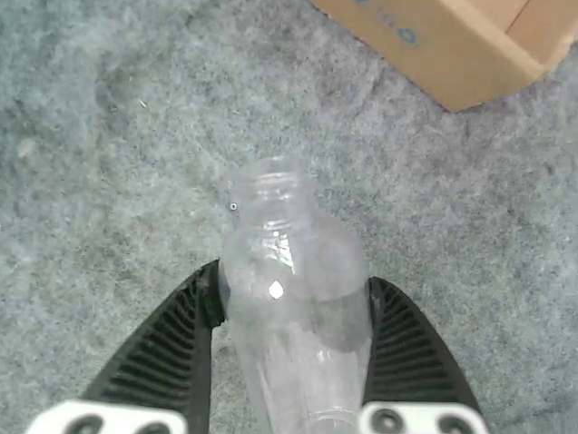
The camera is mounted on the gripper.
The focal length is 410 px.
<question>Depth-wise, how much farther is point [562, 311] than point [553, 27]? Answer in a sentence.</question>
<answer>Along the optical axis, point [562, 311] is offset behind point [553, 27] by 5.1 cm.</answer>
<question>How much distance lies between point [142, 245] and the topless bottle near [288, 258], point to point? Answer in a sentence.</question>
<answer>distance from point [142, 245] to the topless bottle near [288, 258] is roughly 7.1 cm</answer>
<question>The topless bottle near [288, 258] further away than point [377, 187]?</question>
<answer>no</answer>
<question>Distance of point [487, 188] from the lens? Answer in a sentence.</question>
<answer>Point [487, 188] sits 18.5 cm from the camera.</answer>
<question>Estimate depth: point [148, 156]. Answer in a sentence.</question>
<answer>The camera is separated from point [148, 156] by 16.9 cm.</answer>
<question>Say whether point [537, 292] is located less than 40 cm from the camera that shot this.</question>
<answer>yes</answer>
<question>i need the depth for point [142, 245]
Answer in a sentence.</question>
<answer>The distance between the lens and point [142, 245] is 16.9 cm.</answer>
